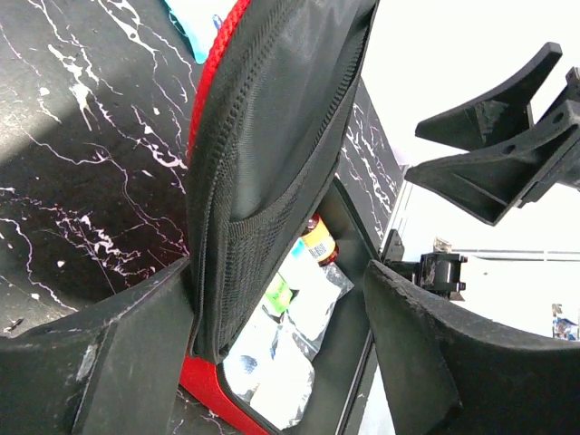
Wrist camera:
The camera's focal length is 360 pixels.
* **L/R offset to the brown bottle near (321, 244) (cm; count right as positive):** 4.7
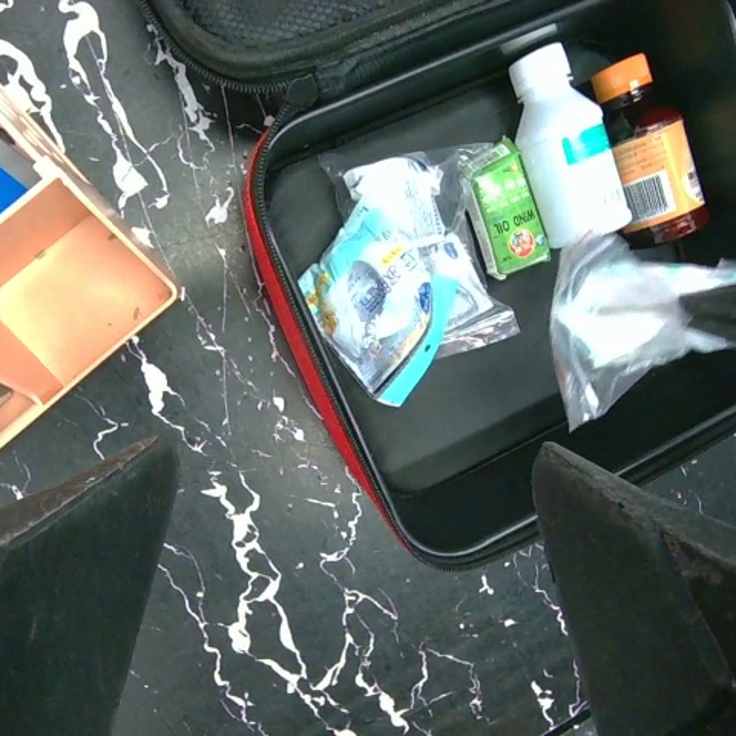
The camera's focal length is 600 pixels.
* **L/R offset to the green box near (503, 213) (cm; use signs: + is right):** 7.8
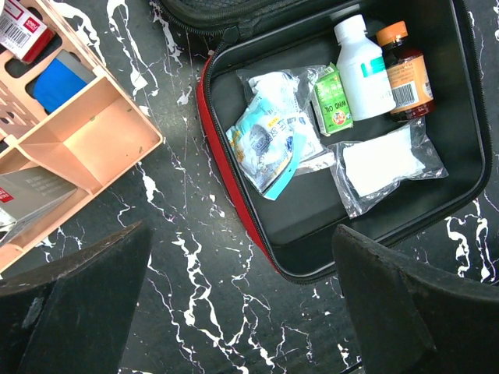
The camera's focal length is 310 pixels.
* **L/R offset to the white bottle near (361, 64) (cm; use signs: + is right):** 11.7
